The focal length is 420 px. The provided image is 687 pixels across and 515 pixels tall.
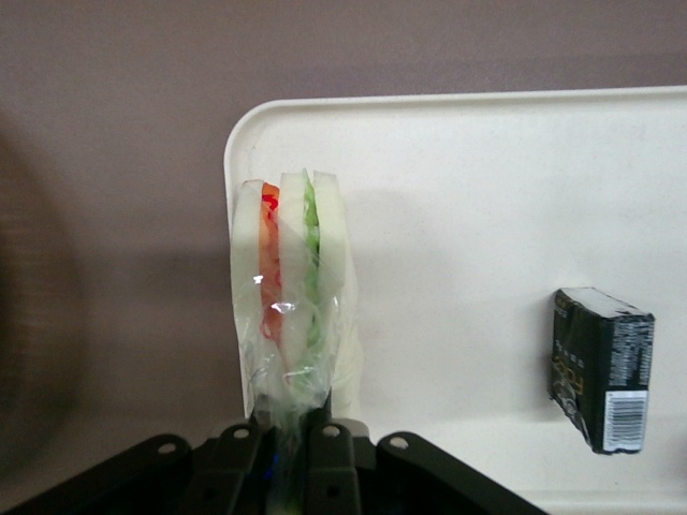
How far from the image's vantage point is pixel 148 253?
0.257 m

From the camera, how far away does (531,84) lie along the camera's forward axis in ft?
0.757

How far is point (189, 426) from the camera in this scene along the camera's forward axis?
0.279m

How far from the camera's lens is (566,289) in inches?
9.86

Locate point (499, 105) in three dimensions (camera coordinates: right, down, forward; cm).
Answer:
(8.6, -8.9, 23.3)

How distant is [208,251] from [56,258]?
0.097 m

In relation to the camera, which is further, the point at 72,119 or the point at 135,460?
the point at 72,119

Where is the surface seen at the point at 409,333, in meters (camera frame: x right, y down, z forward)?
(0.039, 0.044, 0.259)

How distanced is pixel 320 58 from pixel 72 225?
0.181 m

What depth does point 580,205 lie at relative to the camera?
0.793 ft

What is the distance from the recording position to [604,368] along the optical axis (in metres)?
0.211

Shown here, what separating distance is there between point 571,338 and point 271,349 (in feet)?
0.600

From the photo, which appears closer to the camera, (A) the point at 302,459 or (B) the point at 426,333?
(A) the point at 302,459

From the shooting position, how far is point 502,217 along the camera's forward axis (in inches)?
9.62

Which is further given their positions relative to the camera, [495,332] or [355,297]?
[495,332]

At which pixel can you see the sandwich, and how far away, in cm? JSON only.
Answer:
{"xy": [289, 280], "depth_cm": 14.0}

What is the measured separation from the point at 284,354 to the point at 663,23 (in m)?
0.262

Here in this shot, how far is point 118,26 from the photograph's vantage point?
23.4cm
